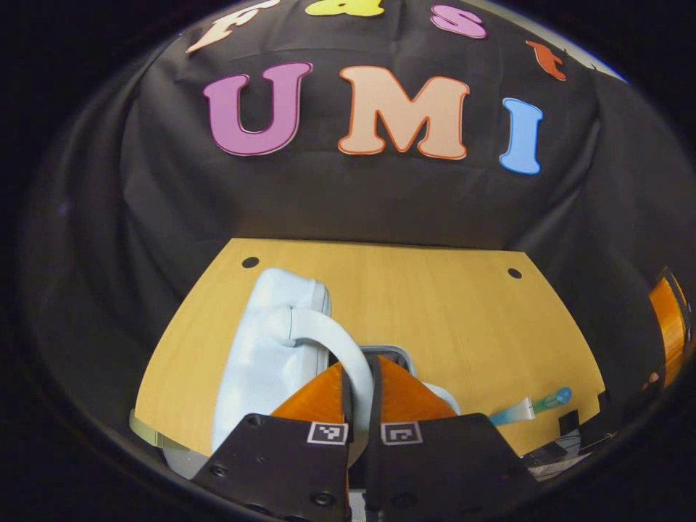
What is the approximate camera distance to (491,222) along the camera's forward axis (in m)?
0.66

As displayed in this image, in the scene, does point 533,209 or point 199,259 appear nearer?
point 533,209

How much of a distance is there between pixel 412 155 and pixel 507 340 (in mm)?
566

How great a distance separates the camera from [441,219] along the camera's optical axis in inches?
25.85

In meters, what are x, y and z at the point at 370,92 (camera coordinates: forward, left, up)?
(0.401, -0.042, 0.446)

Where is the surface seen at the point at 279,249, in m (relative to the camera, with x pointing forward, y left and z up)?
(0.696, 0.213, 0.042)

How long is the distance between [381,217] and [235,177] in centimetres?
44.8

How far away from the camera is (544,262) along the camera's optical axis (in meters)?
0.64

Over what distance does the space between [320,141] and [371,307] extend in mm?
470

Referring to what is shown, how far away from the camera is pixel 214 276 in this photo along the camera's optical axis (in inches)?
23.16

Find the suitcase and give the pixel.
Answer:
(269, 347)

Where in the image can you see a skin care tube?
(532, 407)

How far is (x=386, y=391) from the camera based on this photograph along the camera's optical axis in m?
0.10

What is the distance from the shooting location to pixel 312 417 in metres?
0.08

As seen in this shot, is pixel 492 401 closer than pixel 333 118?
Yes

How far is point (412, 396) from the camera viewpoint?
0.09 meters

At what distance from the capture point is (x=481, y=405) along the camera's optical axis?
29.4 cm

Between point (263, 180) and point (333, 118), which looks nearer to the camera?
point (333, 118)

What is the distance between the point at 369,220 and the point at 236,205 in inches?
16.11
